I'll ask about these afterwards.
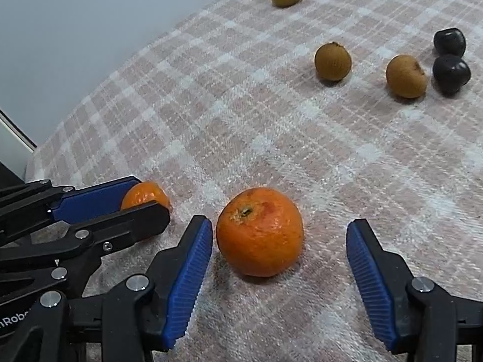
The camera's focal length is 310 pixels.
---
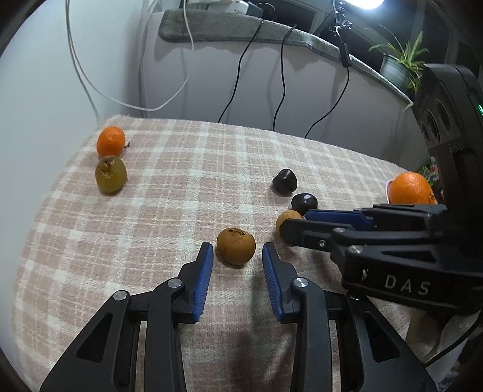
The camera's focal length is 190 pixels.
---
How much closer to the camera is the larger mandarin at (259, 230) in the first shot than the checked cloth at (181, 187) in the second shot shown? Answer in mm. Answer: 48 millimetres
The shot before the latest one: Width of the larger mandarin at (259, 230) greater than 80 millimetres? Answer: No
